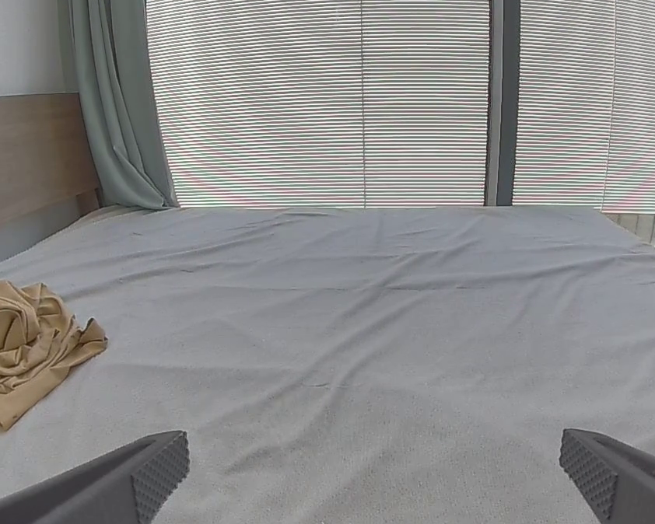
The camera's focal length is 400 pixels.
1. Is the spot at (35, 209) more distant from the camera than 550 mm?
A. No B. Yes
B.
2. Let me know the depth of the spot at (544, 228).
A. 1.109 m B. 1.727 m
A.
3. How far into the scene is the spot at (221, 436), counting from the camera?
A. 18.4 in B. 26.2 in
A.
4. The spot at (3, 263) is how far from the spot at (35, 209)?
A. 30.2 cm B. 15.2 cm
A.
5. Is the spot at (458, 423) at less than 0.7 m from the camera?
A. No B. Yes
B.
